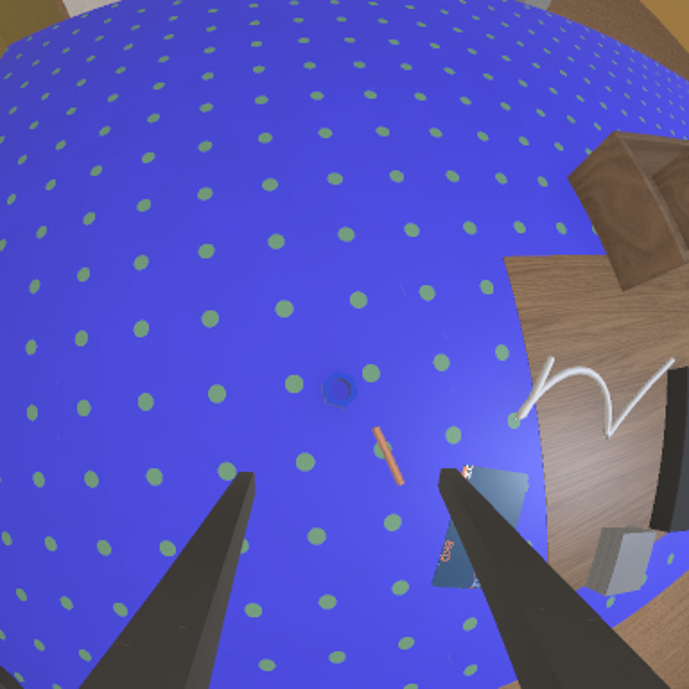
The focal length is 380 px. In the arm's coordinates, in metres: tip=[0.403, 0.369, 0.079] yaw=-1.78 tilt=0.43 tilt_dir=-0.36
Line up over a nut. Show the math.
Nut: at (350, 390)
Going straight down, the gripper lands at: (329, 458)
Error right in the image ≈ 0.012 m
Error up in the image ≈ 0.040 m
Image right, in the arm's axes = (cos(yaw), sin(yaw)) = (cos(-1.78), sin(-1.78)) = (-0.208, -0.978)
Image up, in the arm's axes = (-sin(yaw), cos(yaw)) = (0.978, -0.208)
Move = error right * image right + error up * image up = 0.012 * (-0.208, -0.978) + 0.040 * (0.978, -0.208) = (0.037, -0.020) m
New position = tip + move = (0.403, 0.369) + (0.037, -0.020) = (0.440, 0.349) m
Distance to move = sqrt(0.037^2 + (-0.020)^2) = 0.042 m
Lined up already (within 0.02 m)? 0.042 >= 0.02, so no
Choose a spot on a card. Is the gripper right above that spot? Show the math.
Card: at (503, 497)
Going straight down, the gripper lands at: (329, 458)
Error right in the image ≈ 0.118 m
Error up in the image ≈ -0.035 m
Image right, in the arm's axes = (cos(yaw), sin(yaw)) = (cos(-1.78), sin(-1.78)) = (-0.208, -0.978)
Image up, in the arm's axes = (-sin(yaw), cos(yaw)) = (0.978, -0.208)
Move = error right * image right + error up * image up = 0.118 * (-0.208, -0.978) + (-0.035) * (0.978, -0.208) = (-0.059, -0.108) m
New position = tip + move = (0.403, 0.369) + (-0.059, -0.108) = (0.344, 0.261) m
Distance to move = sqrt((-0.059)^2 + (-0.108)^2) = 0.123 m
Lined up (within 0.02 m)? 0.123 >= 0.02, so no
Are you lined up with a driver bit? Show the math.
Driver bit: at (388, 456)
Going straight down, the gripper lands at: (329, 458)
Error right in the image ≈ 0.035 m
Error up in the image ≈ 0.000 m
Image right, in the arm's axes = (cos(yaw), sin(yaw)) = (cos(-1.78), sin(-1.78)) = (-0.208, -0.978)
Image up, in the arm's axes = (-sin(yaw), cos(yaw)) = (0.978, -0.208)
Move = error right * image right + error up * image up = 0.035 * (-0.208, -0.978) + 0.000 * (0.978, -0.208) = (-0.007, -0.034) m
New position = tip + move = (0.403, 0.369) + (-0.007, -0.034) = (0.396, 0.335) m
Distance to move = sqrt((-0.007)^2 + (-0.034)^2) = 0.035 m
Lined up (within 0.02 m)? 0.035 >= 0.02, so no
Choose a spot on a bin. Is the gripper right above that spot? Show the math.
Bin: at (639, 212)
Going straight down, the gripper lands at: (329, 458)
Error right in the image ≈ 0.249 m
Error up in the image ≈ 0.168 m
Image right, in the arm's axes = (cos(yaw), sin(yaw)) = (cos(-1.78), sin(-1.78)) = (-0.208, -0.978)
Image up, in the arm's axes = (-sin(yaw), cos(yaw)) = (0.978, -0.208)
Move = error right * image right + error up * image up = 0.249 * (-0.208, -0.978) + 0.168 * (0.978, -0.208) = (0.113, -0.278) m
New position = tip + move = (0.403, 0.369) + (0.113, -0.278) = (0.516, 0.091) m
Distance to move = sqrt(0.113^2 + (-0.278)^2) = 0.300 m
Lined up (within 0.02 m)? 0.300 >= 0.02, so no
